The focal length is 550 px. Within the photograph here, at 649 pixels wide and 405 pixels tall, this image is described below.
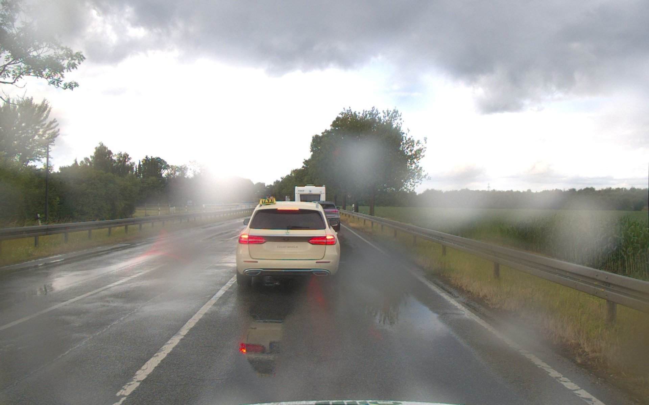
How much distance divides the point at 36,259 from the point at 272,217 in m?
9.09

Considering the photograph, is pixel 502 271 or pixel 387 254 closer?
pixel 502 271

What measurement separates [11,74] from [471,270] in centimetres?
1783

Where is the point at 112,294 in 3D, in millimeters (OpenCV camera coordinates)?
(-3543, 1484, 8897)

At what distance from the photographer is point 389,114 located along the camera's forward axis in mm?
57123

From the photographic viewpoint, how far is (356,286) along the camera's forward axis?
31.3 ft

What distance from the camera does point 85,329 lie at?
255 inches

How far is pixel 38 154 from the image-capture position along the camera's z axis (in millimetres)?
55297

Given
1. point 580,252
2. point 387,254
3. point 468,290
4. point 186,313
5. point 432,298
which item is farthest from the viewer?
point 580,252

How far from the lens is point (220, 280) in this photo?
10.4 metres

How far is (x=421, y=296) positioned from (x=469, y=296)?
2.62 feet

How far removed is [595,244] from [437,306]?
15.9 m

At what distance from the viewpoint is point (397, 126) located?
5398 centimetres

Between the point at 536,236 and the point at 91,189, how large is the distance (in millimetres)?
39853

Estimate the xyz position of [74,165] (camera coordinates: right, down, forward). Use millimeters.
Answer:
(-24695, -3081, 52860)

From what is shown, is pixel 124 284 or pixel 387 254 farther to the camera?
pixel 387 254

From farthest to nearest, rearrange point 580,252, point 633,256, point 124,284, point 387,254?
1. point 580,252
2. point 633,256
3. point 387,254
4. point 124,284

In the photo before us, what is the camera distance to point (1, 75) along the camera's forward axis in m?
19.6

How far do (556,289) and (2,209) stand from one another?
40.8 meters

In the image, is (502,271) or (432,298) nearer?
(432,298)

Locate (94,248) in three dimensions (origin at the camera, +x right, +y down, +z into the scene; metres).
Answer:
(-7.82, 1.57, 18.11)

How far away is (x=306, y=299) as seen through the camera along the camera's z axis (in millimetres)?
8730

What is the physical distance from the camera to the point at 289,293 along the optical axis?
10440 mm
